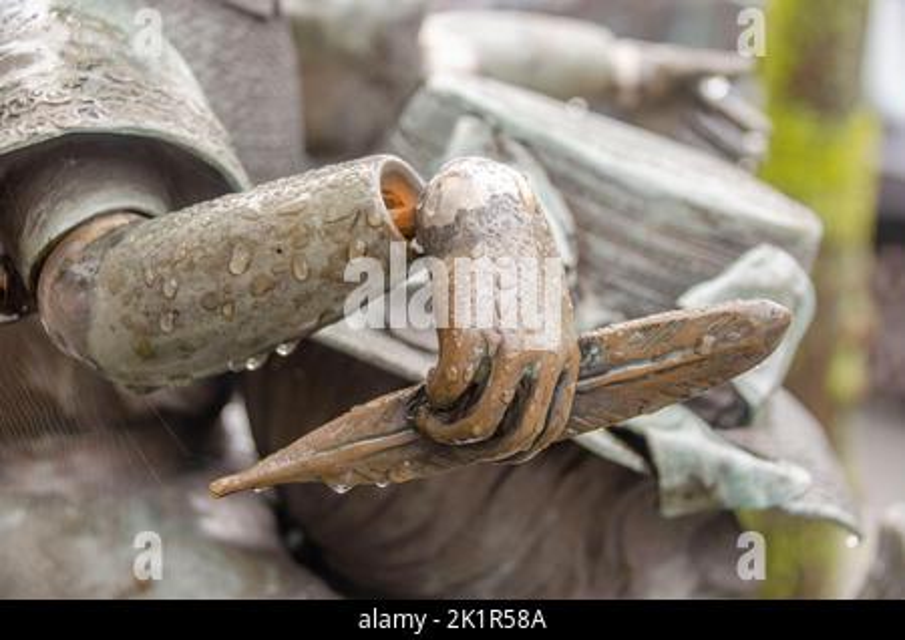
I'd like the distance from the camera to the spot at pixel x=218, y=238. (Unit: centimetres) 73.4 centimetres
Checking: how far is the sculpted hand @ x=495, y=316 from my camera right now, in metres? 0.696 metres
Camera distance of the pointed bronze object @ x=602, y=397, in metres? 0.723 metres
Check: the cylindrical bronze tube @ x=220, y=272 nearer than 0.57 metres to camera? Nope
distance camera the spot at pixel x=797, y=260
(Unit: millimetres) 928 millimetres
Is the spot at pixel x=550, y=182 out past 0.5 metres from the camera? Yep
